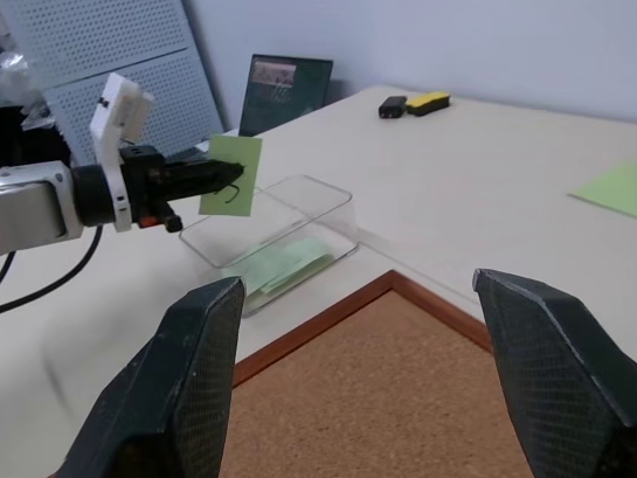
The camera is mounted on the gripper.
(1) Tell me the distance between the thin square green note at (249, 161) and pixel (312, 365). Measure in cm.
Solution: 20.4 cm
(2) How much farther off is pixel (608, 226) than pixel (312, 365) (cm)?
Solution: 8.2 cm
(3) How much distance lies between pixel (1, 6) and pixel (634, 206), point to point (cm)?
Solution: 150.5 cm
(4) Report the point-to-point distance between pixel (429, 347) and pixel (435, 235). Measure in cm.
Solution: 15.2 cm
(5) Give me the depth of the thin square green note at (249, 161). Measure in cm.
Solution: 43.4 cm
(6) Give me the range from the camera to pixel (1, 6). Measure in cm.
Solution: 122.3 cm
